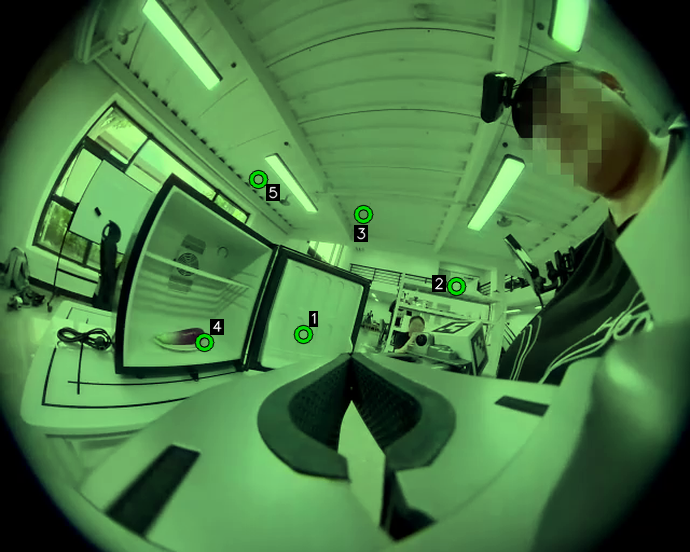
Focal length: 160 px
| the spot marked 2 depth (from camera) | 2.750 m |
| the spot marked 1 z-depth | 0.589 m |
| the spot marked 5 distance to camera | 2.755 m |
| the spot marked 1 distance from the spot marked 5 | 3.403 m |
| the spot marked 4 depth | 0.464 m |
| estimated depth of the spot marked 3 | 3.126 m |
